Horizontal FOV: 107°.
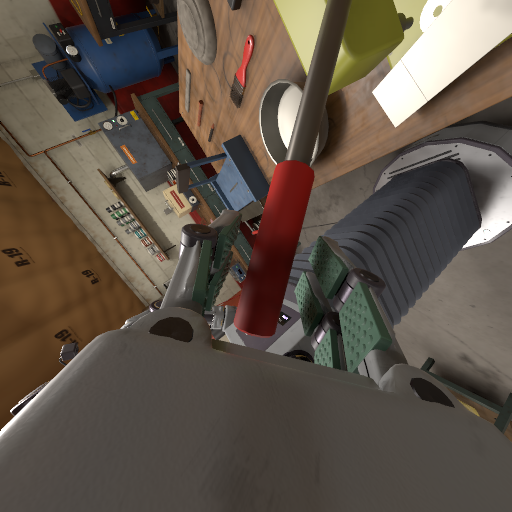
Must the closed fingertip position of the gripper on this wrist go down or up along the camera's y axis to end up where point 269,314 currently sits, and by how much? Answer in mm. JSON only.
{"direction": "down", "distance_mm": 28}

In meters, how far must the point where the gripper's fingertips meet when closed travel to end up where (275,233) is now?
0.025

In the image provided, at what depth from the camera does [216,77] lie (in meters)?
0.742

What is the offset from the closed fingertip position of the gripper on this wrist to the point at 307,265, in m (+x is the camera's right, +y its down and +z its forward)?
(0.168, 0.026, 0.527)

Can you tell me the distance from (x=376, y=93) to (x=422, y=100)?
7.9cm

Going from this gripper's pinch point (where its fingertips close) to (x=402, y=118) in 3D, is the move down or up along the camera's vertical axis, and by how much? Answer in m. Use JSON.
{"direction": "up", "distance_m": 0.256}

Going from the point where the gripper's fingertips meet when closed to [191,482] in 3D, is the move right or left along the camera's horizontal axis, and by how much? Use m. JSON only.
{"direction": "left", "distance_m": 0.017}

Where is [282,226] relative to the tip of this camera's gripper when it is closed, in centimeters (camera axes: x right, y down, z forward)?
(0.6, -2.5, -1.4)

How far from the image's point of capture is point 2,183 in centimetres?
181.5

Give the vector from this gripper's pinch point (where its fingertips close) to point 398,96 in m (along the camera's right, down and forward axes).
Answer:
(0.238, -0.285, 0.203)

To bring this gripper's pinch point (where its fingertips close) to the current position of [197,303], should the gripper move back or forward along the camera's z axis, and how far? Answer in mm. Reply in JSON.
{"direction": "back", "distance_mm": 75}

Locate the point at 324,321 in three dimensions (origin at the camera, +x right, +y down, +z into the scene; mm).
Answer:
(37, 36, 104)

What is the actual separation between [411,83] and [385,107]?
4.6 centimetres

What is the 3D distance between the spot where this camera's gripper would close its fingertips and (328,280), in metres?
0.039

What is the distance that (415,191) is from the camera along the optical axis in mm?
736

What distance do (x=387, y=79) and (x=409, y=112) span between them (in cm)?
6.8

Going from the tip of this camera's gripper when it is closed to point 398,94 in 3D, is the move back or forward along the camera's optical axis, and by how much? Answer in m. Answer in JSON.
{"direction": "forward", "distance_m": 0.201}

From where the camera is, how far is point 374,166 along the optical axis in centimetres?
132.6

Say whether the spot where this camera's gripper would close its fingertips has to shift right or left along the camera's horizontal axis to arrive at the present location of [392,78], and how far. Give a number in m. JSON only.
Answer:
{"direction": "right", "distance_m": 0.223}

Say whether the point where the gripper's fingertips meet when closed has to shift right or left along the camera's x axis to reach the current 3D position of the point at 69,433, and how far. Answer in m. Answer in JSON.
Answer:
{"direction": "left", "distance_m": 0.031}
